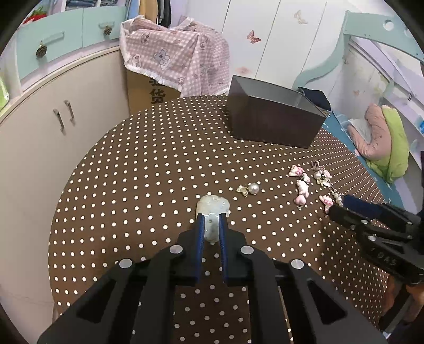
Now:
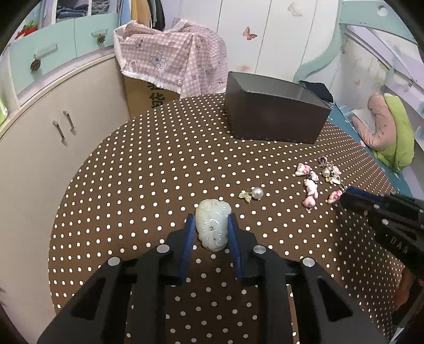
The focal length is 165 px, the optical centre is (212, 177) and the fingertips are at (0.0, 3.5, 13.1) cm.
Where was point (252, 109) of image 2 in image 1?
[252, 112]
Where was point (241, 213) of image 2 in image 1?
[238, 205]
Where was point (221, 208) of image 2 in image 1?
[220, 204]
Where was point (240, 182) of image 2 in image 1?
[238, 178]
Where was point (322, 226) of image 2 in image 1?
[311, 223]
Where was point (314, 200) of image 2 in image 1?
[305, 198]
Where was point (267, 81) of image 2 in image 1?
[268, 87]
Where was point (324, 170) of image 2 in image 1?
[316, 172]
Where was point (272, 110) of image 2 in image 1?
[271, 115]
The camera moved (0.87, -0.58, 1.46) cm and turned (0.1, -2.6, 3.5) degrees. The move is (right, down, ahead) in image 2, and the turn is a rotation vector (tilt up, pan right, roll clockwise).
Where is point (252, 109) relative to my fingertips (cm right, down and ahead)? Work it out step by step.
Same point in image 1: (252, 112)
Lens distortion: small
Corrected for the turn = (252, 112) rotated by (-0.1, 2.6, -3.5) degrees = (256, 109)
Parallax in x = 256 - 252 = 4 px, too small to triangulate
Depth by eye: about 17.7 cm
Right of the camera: about 4.7 cm
Down from the camera: about -8.0 cm
Offset = (right, down, depth) - fingertips = (4.7, -8.0, 17.7) - (0.0, 3.5, 13.1) = (4.7, -11.5, 4.6) cm
Between the fingers? no
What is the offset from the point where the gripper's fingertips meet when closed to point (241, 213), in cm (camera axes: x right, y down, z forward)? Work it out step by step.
Same point in image 1: (238, 205)
Lens distortion: small
Corrected for the turn = (238, 205) rotated by (-0.1, 2.6, -3.5) degrees = (247, 204)
Parallax in y = 204 - 213 = -9 px, too small to triangulate
Depth by eye: about 14.3 cm
Right of the camera = (x - centre x) * depth / focal length = (241 - 212) * 14.3 / 165 = 2.5 cm
Down from the camera = (y - centre y) * depth / focal length = (213 - 177) * 14.3 / 165 = 3.1 cm
Offset = (right, down, depth) - fingertips = (2.5, 3.1, 14.3) - (0.0, 3.5, 13.1) = (2.5, -0.4, 1.2) cm
Between the fingers? maybe
